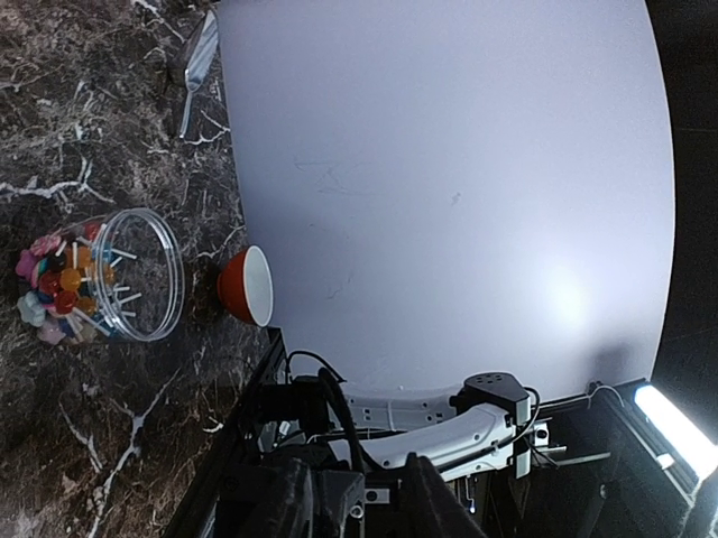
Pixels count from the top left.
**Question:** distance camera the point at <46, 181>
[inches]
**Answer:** 8.8 inches

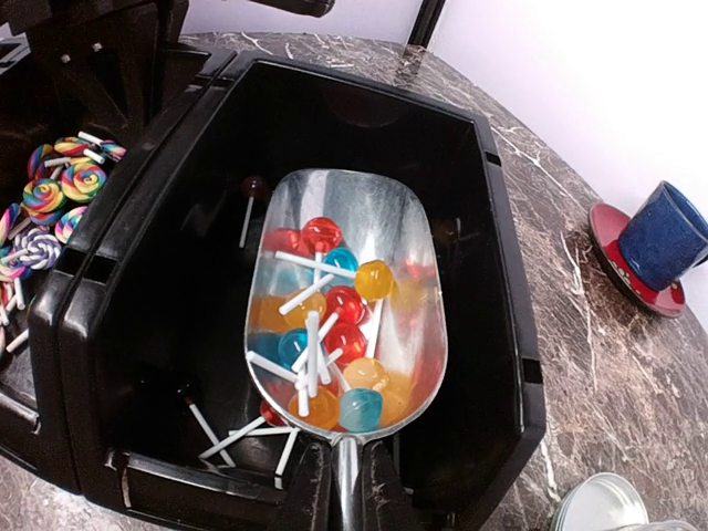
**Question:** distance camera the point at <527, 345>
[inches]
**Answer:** 3.7 inches

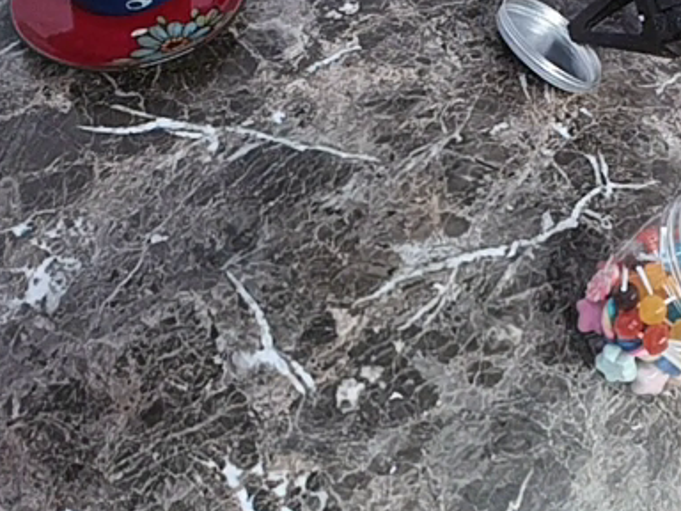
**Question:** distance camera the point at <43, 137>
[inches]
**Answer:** 12.3 inches

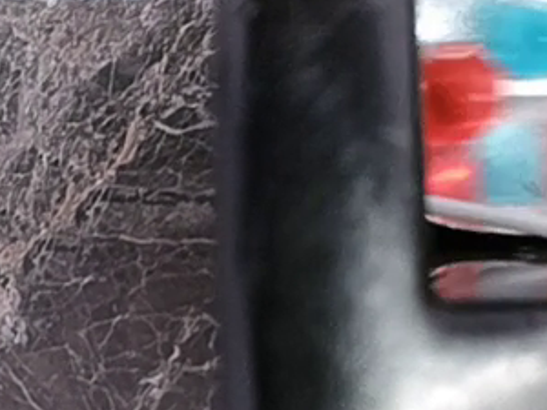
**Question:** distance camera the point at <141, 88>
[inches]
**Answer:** 5.8 inches

